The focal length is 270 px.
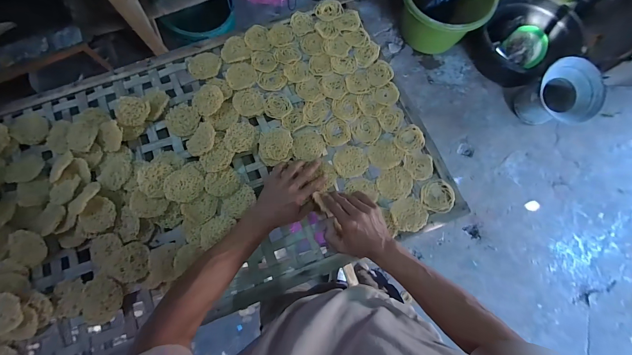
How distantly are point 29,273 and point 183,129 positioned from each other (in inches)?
15.20

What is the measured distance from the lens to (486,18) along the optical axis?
132.9 centimetres

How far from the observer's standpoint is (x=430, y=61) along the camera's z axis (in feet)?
5.110

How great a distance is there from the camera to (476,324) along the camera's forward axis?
38.9cm

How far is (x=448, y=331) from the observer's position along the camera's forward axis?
0.413 metres

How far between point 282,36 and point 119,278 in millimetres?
602

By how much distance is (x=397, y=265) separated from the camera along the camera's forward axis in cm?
44.8

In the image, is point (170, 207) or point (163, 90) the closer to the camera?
point (170, 207)

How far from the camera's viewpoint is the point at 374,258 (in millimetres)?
466

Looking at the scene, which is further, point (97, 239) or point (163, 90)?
point (163, 90)

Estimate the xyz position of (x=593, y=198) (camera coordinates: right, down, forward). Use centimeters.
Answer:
(134.6, 10.2, 129.8)

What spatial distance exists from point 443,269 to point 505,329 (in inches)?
39.53

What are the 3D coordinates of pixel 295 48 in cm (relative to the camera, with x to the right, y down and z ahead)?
(-4.8, -30.2, 62.7)

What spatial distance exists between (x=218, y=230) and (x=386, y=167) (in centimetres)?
36.1

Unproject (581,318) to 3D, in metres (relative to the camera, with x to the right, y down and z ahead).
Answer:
(1.137, 0.606, 1.147)

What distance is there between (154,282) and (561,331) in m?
1.569

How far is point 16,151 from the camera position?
557 millimetres

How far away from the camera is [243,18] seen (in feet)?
4.835

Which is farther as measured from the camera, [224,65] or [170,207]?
[224,65]

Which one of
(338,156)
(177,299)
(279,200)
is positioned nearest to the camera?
(177,299)

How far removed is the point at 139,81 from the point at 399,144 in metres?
0.603

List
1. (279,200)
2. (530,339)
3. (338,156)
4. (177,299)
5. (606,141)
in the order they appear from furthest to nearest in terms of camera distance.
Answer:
1. (606,141)
2. (530,339)
3. (338,156)
4. (279,200)
5. (177,299)

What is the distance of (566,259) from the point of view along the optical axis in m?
1.244
